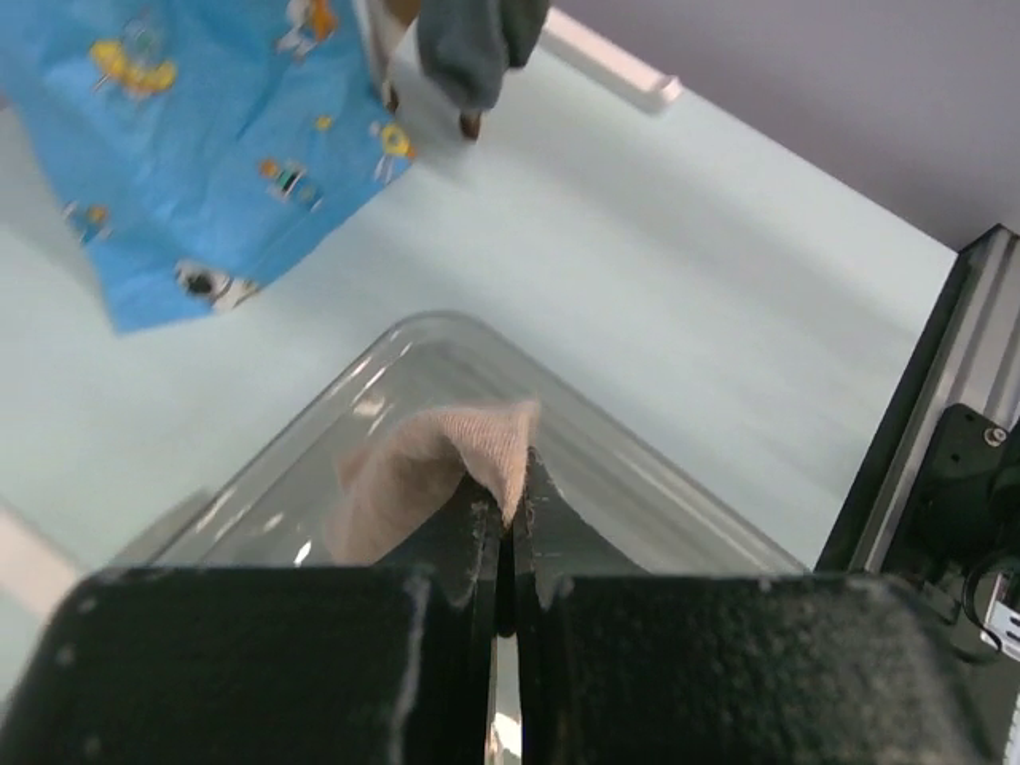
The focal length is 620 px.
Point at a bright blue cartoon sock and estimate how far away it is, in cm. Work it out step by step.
Location: (177, 144)
Edges: (48, 181), (365, 51)
Size in the image = sqrt((365 - 48)**2 + (181 - 51)**2) = 343 px
Physical size ~ 22.4 cm
Depth = focal length * physical size / size in the image = 620 * 22.4 / 343 = 40.5 cm
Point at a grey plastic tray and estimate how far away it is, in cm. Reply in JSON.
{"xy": [670, 480], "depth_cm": 34.5}
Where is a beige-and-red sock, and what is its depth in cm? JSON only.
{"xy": [423, 466], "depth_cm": 13.4}
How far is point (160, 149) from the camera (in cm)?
39.0
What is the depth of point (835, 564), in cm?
42.6
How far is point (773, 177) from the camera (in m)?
0.564
